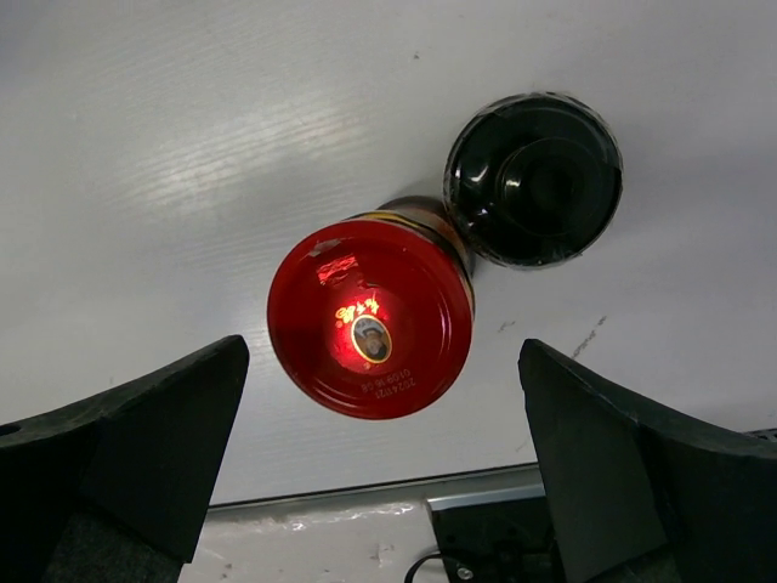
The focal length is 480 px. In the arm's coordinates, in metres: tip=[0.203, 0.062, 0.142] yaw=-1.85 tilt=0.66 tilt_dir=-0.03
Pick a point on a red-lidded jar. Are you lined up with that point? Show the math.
Red-lidded jar: pixel (370, 304)
Going straight down, the gripper lands at: (381, 348)
Gap right in the image: about -0.003 m
Gap up in the image: about 0.015 m
Image right, in the arm's axes = (cos(yaw), sin(yaw)) = (cos(-1.85), sin(-1.85)) = (-0.276, -0.961)
Image up, in the arm's axes = (-sin(yaw), cos(yaw)) = (0.961, -0.276)
Move = gap right * image right + gap up * image up = -0.003 * (-0.276, -0.961) + 0.015 * (0.961, -0.276) = (0.015, -0.001) m
Goal = tip + move = (0.203, 0.062) + (0.015, -0.001) = (0.218, 0.061) m
Distance to move = sqrt(0.015^2 + (-0.001)^2) = 0.015 m
Lined up (within 0.02 m)? 0.015 < 0.02, so yes
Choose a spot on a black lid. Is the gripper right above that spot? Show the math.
Black lid: pixel (532, 173)
Going straight down, the gripper lands at: (381, 348)
Gap right in the image: about 0.043 m
Gap up in the image: about 0.053 m
Image right, in the arm's axes = (cos(yaw), sin(yaw)) = (cos(-1.85), sin(-1.85)) = (-0.276, -0.961)
Image up, in the arm's axes = (-sin(yaw), cos(yaw)) = (0.961, -0.276)
Move = gap right * image right + gap up * image up = 0.043 * (-0.276, -0.961) + 0.053 * (0.961, -0.276) = (0.039, -0.056) m
Goal = tip + move = (0.203, 0.062) + (0.039, -0.056) = (0.242, 0.006) m
Distance to move = sqrt(0.039^2 + (-0.056)^2) = 0.068 m
Lined up (within 0.02 m)? 0.068 >= 0.02, so no
